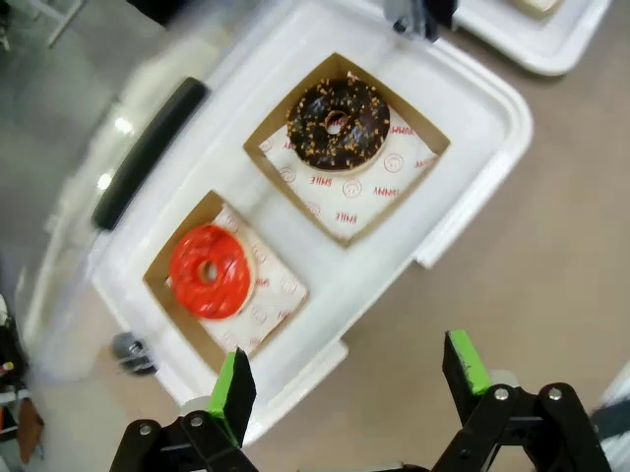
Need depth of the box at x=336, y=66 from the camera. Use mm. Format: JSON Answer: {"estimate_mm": 311}
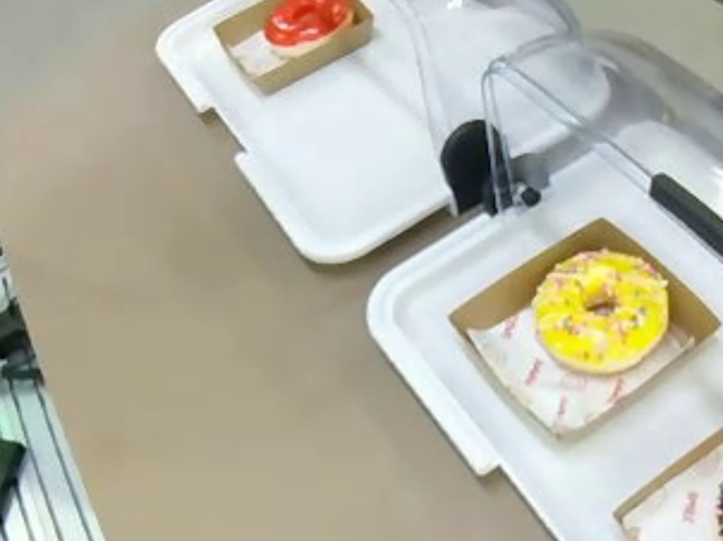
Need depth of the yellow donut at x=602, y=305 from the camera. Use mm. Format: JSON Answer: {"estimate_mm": 586}
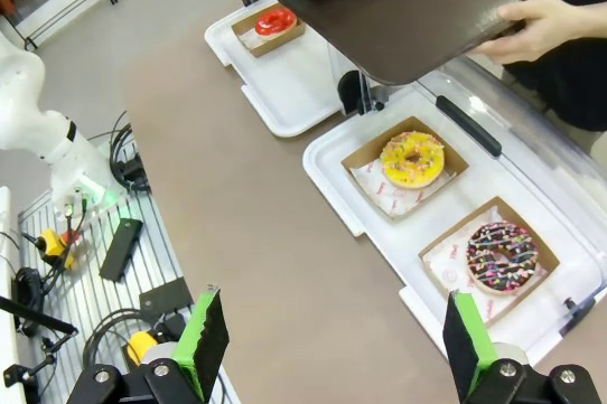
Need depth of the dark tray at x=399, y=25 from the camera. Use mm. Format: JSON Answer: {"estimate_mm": 442}
